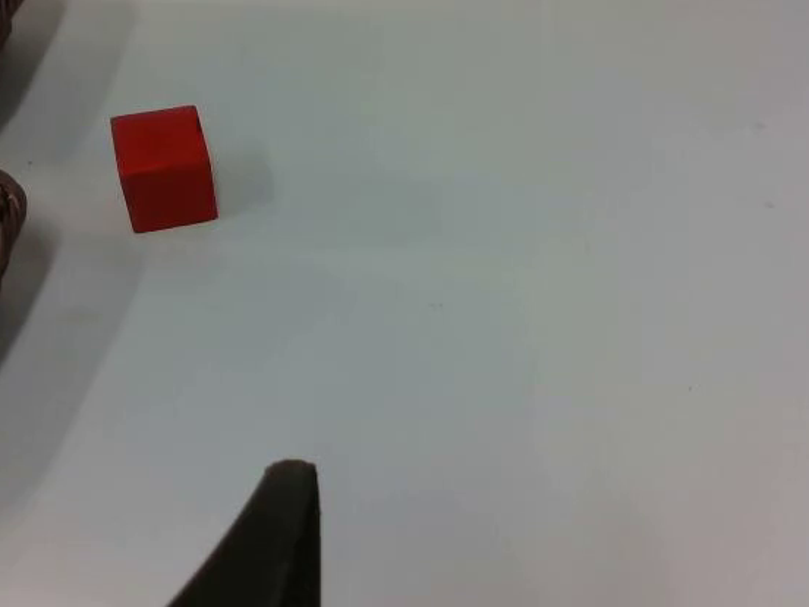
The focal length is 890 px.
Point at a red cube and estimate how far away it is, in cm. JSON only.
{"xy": [163, 166], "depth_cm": 48.6}
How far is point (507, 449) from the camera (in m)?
0.43
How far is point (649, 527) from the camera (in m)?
0.40
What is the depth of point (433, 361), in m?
0.46
